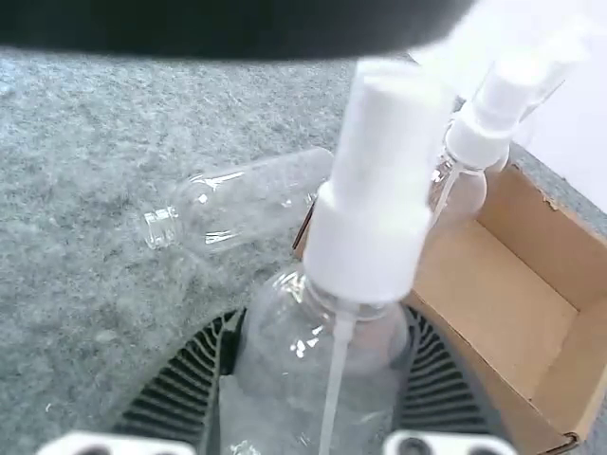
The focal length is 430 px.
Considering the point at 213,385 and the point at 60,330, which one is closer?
the point at 213,385

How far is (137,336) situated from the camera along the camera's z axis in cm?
19.3

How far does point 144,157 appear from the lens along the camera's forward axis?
0.260 meters

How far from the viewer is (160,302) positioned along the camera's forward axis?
8.08 inches

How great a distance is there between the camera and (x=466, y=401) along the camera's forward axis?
93 mm

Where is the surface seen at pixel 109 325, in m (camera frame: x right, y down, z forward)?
(-0.090, 0.043, 0.192)

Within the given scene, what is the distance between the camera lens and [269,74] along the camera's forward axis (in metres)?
0.360

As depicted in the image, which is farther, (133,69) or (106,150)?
(133,69)

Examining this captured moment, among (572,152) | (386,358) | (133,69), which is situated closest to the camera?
(386,358)

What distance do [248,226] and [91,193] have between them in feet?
0.281

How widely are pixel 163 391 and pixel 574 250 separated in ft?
0.941

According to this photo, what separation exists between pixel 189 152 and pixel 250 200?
0.174ft

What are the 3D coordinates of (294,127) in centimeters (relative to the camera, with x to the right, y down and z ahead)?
(-1.4, -7.8, 32.8)

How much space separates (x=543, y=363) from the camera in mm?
261

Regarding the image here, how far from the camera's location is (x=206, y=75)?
1.098 feet

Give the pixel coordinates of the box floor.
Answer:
(493, 295)

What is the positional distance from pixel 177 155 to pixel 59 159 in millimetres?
65

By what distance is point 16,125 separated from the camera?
243 mm
